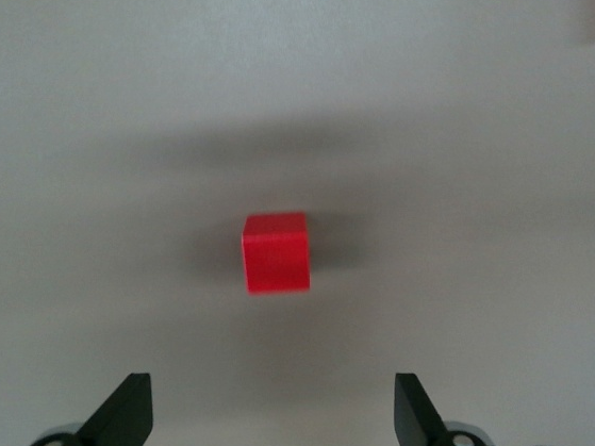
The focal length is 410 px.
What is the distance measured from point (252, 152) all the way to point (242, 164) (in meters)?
0.013

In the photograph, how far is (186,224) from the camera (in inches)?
13.55

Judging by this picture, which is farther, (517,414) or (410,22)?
(517,414)

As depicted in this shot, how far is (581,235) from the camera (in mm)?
362

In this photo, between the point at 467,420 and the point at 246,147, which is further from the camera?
the point at 467,420

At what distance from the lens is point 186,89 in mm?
308

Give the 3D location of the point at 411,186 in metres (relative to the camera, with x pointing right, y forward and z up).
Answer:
(0.094, 0.340, 0.030)

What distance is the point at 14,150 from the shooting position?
1.042 feet

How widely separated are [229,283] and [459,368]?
0.243 metres

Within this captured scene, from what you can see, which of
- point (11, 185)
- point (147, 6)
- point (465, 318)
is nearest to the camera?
point (147, 6)

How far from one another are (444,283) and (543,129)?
152mm

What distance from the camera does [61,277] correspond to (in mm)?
356

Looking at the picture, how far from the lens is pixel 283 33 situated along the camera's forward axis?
0.974 ft

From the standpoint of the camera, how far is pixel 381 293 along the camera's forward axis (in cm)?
37.4

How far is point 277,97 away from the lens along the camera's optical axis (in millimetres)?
312

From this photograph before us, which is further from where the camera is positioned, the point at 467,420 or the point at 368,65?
the point at 467,420

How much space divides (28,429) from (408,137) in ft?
1.511

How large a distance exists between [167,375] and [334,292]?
0.182m

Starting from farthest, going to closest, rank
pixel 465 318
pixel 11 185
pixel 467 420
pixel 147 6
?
pixel 467 420, pixel 465 318, pixel 11 185, pixel 147 6

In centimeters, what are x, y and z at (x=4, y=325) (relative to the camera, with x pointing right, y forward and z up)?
(-26.4, 37.0, -9.2)

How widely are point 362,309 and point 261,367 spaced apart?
114 mm

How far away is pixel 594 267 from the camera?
37.3 centimetres

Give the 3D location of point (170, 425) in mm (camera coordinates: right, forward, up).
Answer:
(-129, 417, -206)
